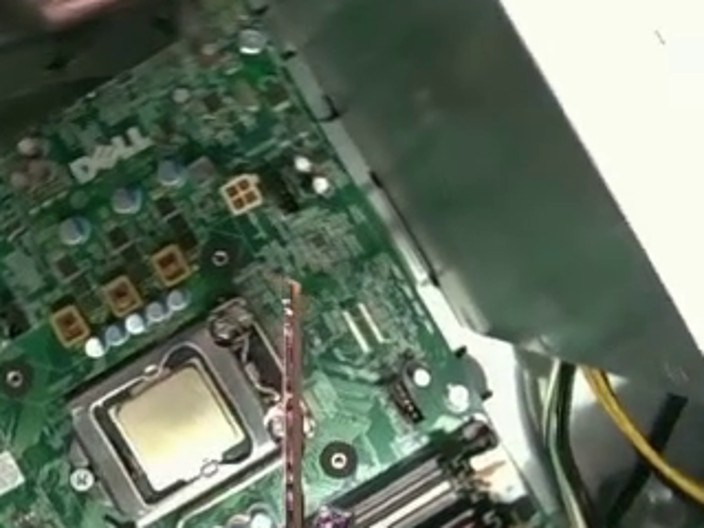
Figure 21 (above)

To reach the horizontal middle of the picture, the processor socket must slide right.
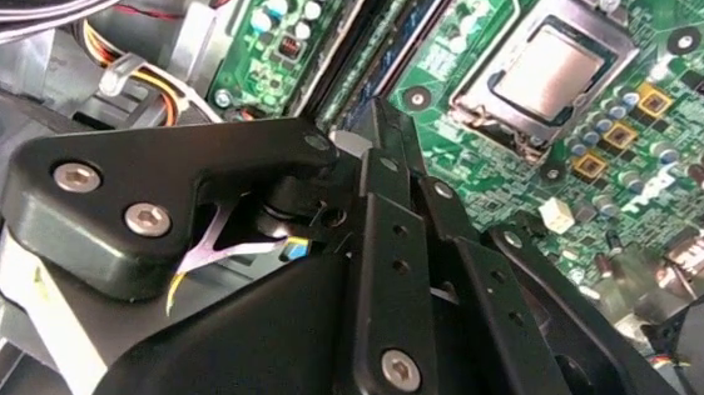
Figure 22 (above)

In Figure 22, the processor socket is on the right.
